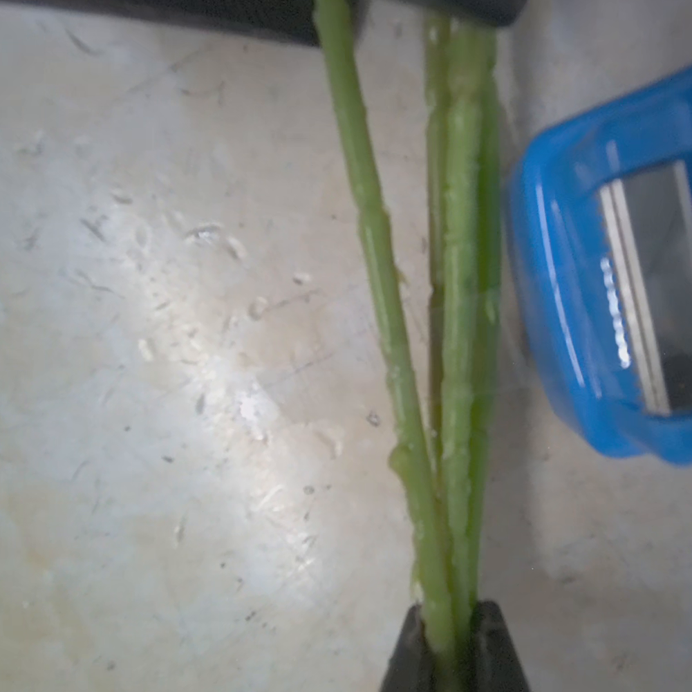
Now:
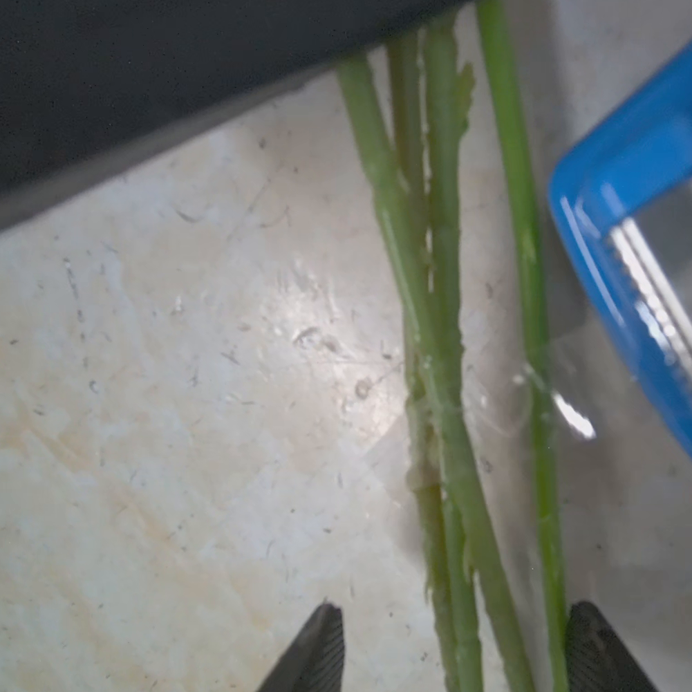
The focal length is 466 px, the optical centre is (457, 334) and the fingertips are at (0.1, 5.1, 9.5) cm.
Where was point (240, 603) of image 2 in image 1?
[14, 533]
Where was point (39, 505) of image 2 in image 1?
out of view
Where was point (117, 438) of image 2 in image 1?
out of view
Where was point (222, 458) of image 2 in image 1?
[44, 347]
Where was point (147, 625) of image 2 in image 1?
out of view
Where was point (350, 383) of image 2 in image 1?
[245, 299]
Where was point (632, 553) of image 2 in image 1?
[492, 527]
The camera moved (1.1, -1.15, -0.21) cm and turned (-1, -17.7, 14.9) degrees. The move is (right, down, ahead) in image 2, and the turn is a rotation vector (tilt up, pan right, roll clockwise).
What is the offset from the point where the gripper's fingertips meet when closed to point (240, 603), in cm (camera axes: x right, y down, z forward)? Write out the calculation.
Same point in image 1: (14, 533)
Lens distortion: small, but non-square pixels can throw off triangulation
Depth: about 13.2 cm
Right of the camera: about -6.2 cm
Down from the camera: about 7.1 cm
Offset = (right, down, depth) - fingertips = (-6.2, 7.1, 13.2) - (0.1, 5.1, 9.5) = (-6.3, 2.0, 3.7) cm
Between the fingers? no
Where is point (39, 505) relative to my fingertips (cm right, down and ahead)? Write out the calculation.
Same point in image 1: out of view, so can't triangulate
Depth: about 15.3 cm
Right of the camera: about -13.8 cm
Down from the camera: about 5.2 cm
Offset = (right, down, depth) - fingertips = (-13.8, 5.2, 15.3) - (0.1, 5.1, 9.5) = (-13.9, 0.1, 5.8) cm
Between the fingers? no
